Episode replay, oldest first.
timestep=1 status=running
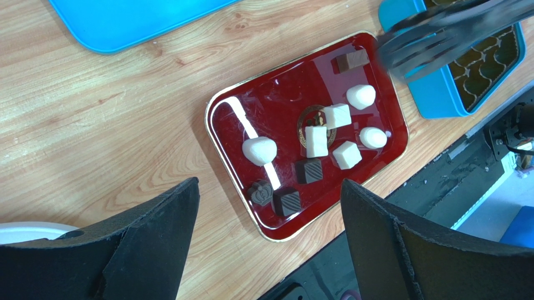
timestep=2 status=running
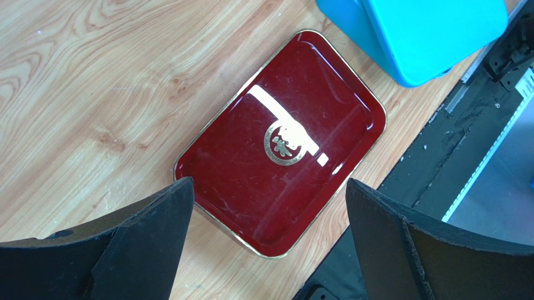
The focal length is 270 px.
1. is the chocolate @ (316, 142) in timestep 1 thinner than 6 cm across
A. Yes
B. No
A. Yes
